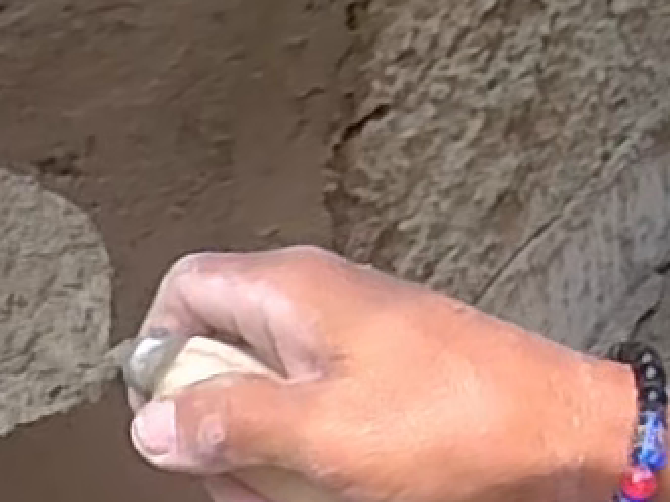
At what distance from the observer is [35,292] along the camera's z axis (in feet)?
1.206

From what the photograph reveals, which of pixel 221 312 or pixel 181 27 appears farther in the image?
pixel 181 27

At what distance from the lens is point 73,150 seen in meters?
0.476

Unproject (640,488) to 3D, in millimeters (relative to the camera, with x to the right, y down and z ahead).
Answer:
(72, 56, 282)

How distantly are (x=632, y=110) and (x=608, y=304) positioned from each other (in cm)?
19.3

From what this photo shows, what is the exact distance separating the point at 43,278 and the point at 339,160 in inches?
11.10

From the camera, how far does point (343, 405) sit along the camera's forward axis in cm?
28.5

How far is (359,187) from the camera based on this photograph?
0.656 meters

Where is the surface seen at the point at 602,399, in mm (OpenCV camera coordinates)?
(65, 36, 290)

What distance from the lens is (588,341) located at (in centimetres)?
101.8

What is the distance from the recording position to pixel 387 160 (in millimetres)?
665

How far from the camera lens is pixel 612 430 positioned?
28.7 centimetres

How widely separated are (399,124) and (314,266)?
362mm

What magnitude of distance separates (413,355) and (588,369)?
0.145 ft

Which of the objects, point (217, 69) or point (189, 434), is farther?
point (217, 69)

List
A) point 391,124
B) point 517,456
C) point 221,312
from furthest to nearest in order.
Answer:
point 391,124
point 221,312
point 517,456

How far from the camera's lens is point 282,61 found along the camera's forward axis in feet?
1.820

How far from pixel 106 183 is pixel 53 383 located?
6.08 inches

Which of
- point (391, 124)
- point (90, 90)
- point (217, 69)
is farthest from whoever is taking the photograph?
point (391, 124)

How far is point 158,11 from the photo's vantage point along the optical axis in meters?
0.480

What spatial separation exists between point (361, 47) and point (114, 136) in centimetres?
16.8

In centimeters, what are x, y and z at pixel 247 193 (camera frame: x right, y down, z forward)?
(-4.1, -2.7, 56.8)

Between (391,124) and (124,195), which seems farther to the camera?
(391,124)
